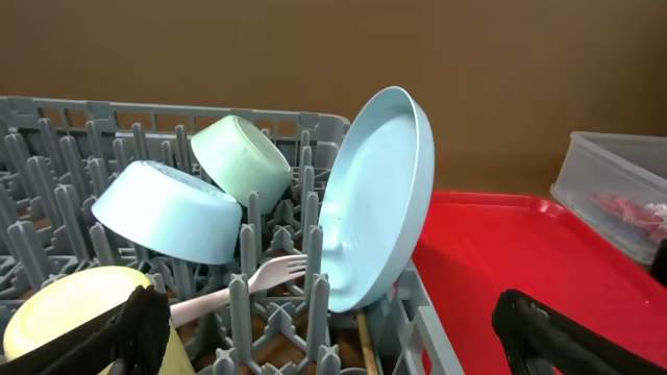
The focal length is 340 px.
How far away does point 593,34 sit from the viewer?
1.958ft

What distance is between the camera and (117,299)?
6.06 inches

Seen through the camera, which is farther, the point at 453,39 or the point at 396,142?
the point at 453,39

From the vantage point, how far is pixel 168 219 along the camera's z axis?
0.238m

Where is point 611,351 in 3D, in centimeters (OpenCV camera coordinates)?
(5.0, 2.9, 6.0)

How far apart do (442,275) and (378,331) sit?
134 mm

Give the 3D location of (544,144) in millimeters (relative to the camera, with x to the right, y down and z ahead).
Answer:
(441, -93, 703)

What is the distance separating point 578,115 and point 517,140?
132 millimetres

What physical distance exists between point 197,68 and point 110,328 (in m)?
0.540

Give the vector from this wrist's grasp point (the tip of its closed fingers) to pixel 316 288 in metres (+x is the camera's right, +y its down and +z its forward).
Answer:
(-0.010, 0.029, 0.119)

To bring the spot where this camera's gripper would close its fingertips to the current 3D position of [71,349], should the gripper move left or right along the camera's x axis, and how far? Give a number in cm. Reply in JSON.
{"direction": "left", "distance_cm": 4.8}

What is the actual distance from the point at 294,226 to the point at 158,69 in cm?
35.2

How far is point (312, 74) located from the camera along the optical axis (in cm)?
56.5

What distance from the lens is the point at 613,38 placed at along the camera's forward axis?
0.606m

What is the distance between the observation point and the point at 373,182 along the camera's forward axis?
0.312 meters

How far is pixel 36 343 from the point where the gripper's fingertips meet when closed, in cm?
12.6

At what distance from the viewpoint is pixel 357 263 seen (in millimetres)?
294

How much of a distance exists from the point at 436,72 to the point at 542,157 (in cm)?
31.0

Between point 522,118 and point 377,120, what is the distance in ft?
1.609

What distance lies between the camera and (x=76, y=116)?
17.68 inches

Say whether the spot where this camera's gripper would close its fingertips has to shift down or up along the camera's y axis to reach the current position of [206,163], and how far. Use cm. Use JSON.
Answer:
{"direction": "up", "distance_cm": 5.8}

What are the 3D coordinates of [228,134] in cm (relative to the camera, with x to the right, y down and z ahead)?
(-10.4, -5.3, 33.3)

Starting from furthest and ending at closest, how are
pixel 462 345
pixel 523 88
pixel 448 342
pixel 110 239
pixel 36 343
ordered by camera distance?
pixel 523 88 > pixel 462 345 > pixel 110 239 > pixel 448 342 > pixel 36 343

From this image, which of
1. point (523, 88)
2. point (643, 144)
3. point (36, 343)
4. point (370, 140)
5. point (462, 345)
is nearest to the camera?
point (36, 343)

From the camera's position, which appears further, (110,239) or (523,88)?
(523,88)

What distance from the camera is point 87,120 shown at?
444 mm

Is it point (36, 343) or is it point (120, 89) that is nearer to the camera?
point (36, 343)
